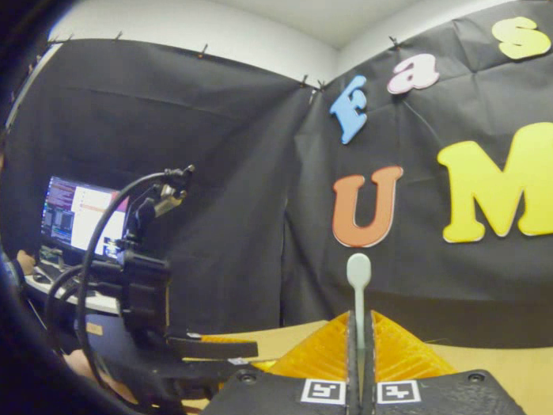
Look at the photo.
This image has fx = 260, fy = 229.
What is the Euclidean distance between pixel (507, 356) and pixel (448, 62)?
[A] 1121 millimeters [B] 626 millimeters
A

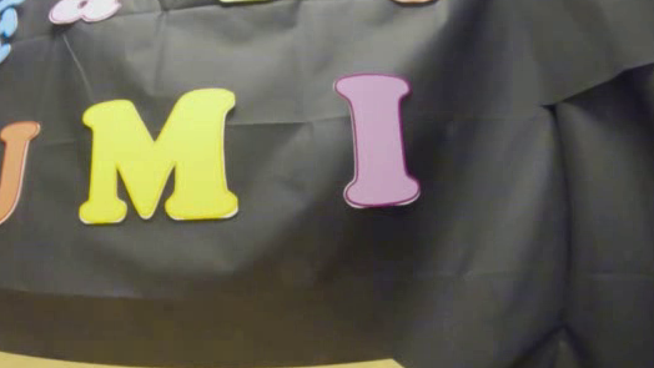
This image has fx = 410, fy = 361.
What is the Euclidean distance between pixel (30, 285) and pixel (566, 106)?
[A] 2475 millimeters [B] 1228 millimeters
B

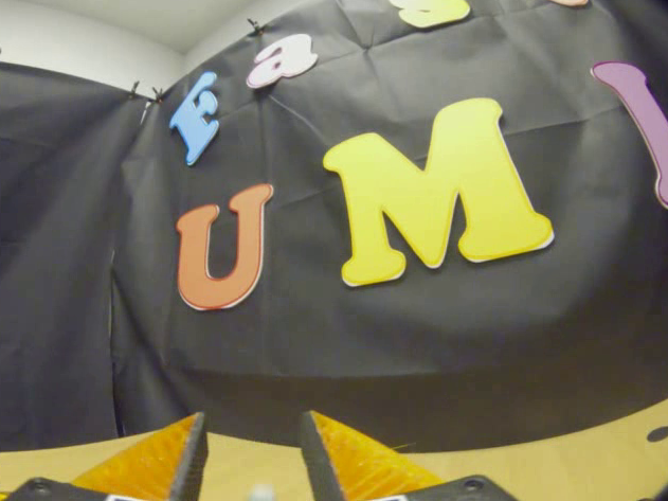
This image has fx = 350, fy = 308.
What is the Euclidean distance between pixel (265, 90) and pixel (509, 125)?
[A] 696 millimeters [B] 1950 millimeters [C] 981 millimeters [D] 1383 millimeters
A

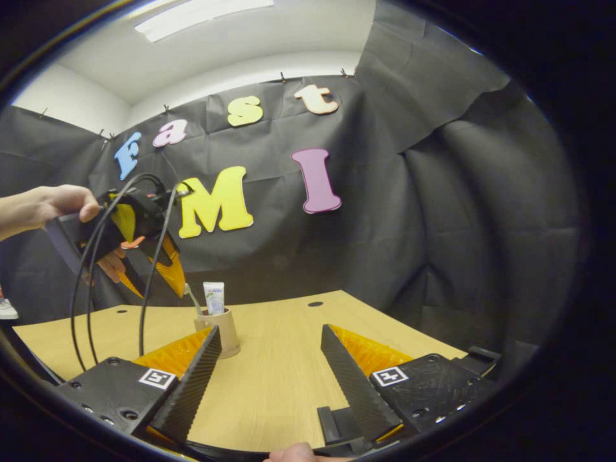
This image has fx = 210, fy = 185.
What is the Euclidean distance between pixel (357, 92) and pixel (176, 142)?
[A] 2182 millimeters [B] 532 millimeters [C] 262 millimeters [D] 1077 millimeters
D

